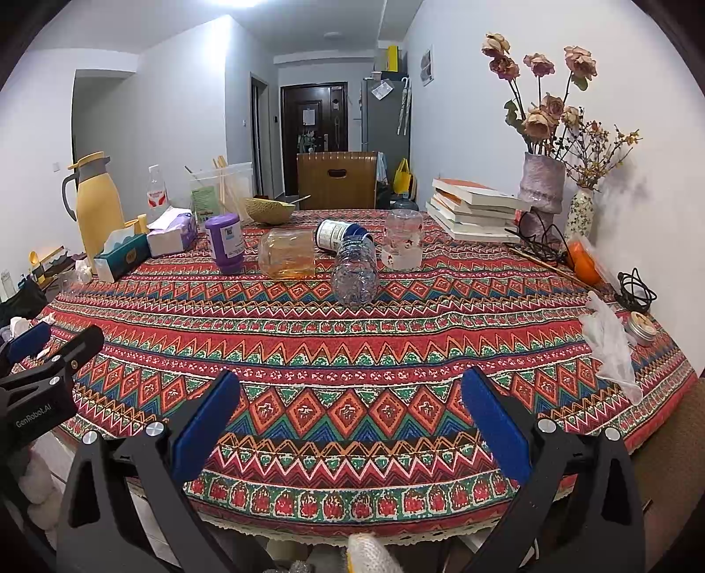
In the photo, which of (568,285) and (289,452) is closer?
(289,452)

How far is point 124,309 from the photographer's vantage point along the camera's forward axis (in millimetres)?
348

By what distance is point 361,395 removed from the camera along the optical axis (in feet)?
0.764

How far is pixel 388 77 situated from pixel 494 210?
2.928 m

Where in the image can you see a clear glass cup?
(402,240)

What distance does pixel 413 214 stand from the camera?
1.342 feet

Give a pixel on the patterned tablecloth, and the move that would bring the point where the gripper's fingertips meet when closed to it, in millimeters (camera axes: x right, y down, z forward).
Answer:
(353, 353), offset (2, 28, 154)

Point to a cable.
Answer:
(637, 287)

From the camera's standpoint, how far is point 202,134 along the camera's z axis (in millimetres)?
2208

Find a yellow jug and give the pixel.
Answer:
(99, 205)

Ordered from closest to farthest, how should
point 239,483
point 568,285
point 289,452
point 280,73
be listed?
point 239,483 → point 289,452 → point 568,285 → point 280,73

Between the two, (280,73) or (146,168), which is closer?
(146,168)

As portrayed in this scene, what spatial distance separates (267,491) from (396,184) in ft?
9.875

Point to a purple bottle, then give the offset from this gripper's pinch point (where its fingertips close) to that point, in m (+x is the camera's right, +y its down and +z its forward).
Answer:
(226, 243), offset (-0.204, -0.116, 0.277)

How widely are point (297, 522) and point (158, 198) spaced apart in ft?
2.588

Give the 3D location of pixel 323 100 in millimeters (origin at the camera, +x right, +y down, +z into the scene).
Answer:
(-475, -3317, 3848)

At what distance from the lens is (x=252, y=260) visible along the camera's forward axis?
19.39 inches

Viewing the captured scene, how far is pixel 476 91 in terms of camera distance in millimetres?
1027

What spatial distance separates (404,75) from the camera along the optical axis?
236.6 cm

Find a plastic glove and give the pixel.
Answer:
(610, 348)

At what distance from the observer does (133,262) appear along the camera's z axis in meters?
0.478

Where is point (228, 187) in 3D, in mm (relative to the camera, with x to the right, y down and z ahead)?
(-316, -269, 613)

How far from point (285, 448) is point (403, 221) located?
34.6 centimetres
